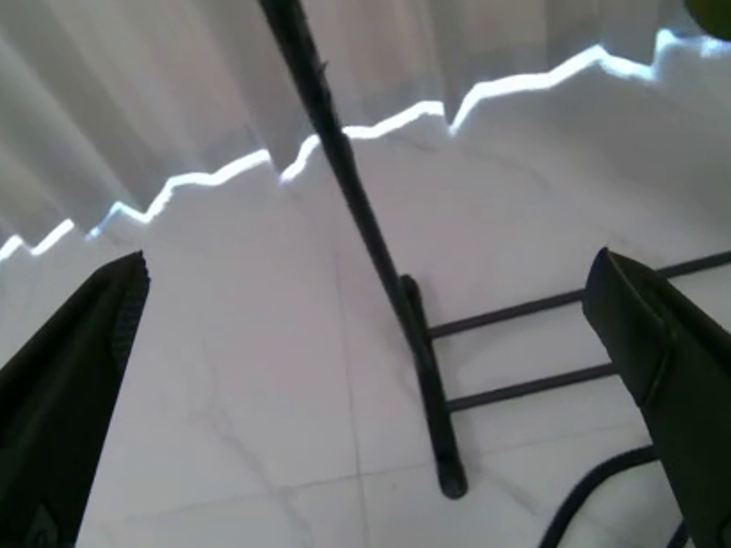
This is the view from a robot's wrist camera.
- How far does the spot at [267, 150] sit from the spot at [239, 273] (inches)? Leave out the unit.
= 12.0
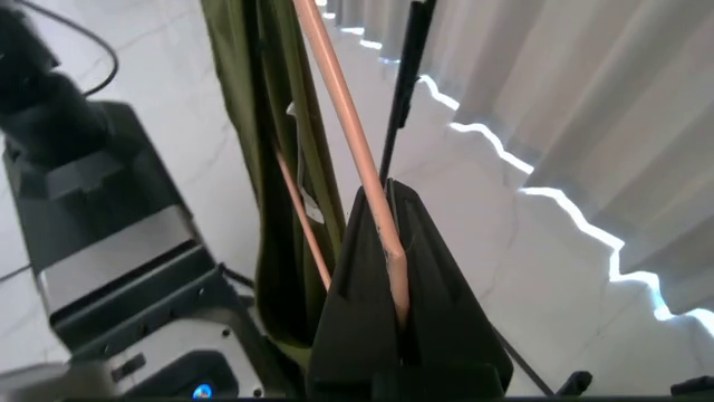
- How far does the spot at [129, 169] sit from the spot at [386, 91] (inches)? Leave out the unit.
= 55.9
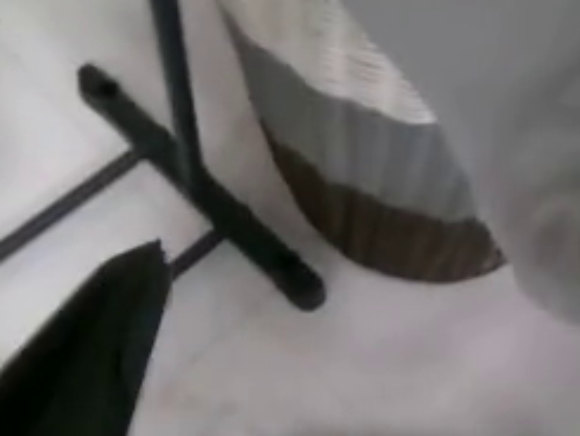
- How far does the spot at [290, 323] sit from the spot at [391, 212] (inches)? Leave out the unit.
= 8.1
